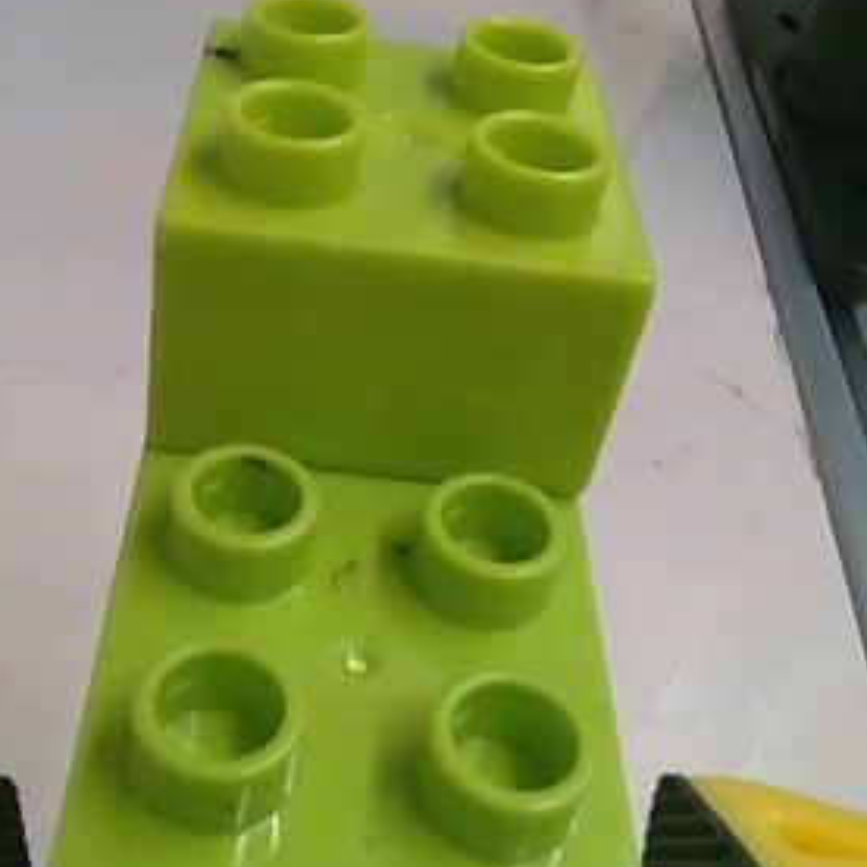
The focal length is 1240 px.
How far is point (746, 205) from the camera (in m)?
0.34
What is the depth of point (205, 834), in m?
0.07
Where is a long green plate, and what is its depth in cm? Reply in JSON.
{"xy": [348, 733], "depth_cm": 7.1}
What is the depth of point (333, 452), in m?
0.09
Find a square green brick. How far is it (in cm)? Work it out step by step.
Location: (392, 292)
Endpoints: (161, 211), (649, 268)
Size in the image = √((649 − 161)² + (268 − 211)²) = 491 px
Actual size ≈ 3.2 cm
Depth = focal length × actual size ÷ size in the image = 1240 × 3.2 ÷ 491 = 8.1 cm
